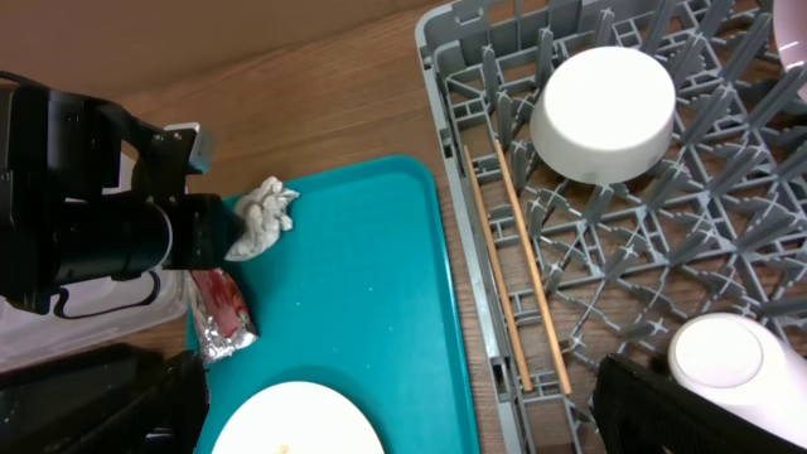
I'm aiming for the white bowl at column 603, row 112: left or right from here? right
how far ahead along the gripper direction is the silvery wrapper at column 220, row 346 10.7 inches
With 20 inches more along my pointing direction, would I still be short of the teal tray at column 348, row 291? no
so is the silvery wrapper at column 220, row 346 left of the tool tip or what yes
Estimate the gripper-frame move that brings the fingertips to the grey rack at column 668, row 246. right by 9.2 inches, down by 3.7 inches and forward by 9.7 inches
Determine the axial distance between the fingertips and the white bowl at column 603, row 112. 10.4 inches
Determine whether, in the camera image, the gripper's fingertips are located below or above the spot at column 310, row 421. above
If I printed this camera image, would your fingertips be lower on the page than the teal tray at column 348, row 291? yes
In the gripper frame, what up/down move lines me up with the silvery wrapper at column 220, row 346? down by 9.0 inches
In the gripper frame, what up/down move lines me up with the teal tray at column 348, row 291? down by 6.8 inches
